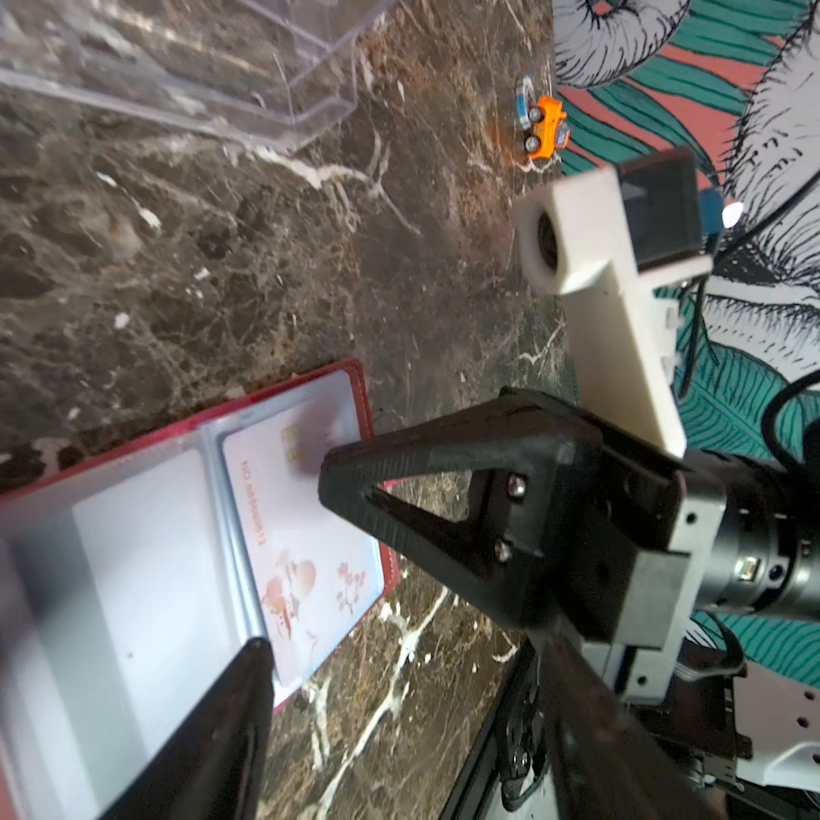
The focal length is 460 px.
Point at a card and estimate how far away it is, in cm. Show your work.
Pixel: (317, 570)
Edges: (284, 410), (337, 643)
Apparent span = √((337 - 284)² + (643 - 410)²) = 239 px
True span ≈ 9.0 cm
Depth = focal length · true span / apparent span = 460 · 9.0 / 239 = 17.3 cm
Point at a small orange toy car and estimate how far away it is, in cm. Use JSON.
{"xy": [549, 138], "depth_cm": 41.1}
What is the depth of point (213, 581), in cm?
13.6
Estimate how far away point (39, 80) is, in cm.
10.8
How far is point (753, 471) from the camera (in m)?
0.165
